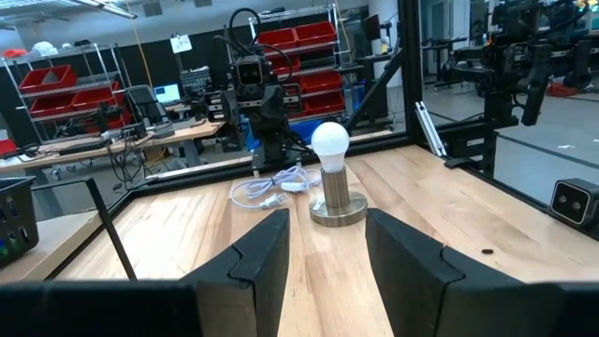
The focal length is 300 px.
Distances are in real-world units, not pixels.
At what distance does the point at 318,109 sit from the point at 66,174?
3.540m

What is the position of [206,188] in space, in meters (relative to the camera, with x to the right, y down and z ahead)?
(-0.233, 0.042, 0.739)

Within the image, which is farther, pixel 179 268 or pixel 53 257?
pixel 179 268

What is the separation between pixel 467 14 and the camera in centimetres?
490.6

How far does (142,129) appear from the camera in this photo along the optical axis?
2.106 metres

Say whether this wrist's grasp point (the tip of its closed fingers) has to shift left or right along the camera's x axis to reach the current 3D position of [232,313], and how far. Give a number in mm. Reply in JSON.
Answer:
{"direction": "left", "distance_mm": 21}

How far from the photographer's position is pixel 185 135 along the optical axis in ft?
6.284

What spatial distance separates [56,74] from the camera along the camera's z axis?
4397 mm

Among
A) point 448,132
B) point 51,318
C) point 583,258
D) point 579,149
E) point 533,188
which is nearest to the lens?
point 51,318

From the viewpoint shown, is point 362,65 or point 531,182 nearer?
point 531,182

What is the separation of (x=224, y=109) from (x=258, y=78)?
0.090 meters

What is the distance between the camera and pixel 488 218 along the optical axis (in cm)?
42.5

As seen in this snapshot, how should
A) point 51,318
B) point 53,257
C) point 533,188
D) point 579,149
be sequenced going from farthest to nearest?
point 579,149, point 533,188, point 53,257, point 51,318

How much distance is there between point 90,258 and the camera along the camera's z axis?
0.508 m

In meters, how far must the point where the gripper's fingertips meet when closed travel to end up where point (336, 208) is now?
0.386

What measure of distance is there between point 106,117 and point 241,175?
239.6cm

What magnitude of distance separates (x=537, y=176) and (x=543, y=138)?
3.475 feet

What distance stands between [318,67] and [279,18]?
96.5 centimetres

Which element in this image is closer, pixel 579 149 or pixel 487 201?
pixel 487 201

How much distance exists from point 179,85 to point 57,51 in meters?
1.805

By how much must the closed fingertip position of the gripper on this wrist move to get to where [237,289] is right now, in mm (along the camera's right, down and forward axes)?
(-22, 2, -56)

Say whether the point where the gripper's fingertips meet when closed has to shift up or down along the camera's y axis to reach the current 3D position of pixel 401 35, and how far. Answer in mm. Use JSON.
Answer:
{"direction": "up", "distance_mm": 336}

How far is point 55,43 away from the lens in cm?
437.3

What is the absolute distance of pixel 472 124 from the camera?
797mm

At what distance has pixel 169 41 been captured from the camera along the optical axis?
444.5 cm

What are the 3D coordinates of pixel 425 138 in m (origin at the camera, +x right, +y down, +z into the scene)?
(0.306, -0.083, 0.751)

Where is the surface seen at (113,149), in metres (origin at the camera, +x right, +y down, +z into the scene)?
(-1.183, -0.139, 1.890)
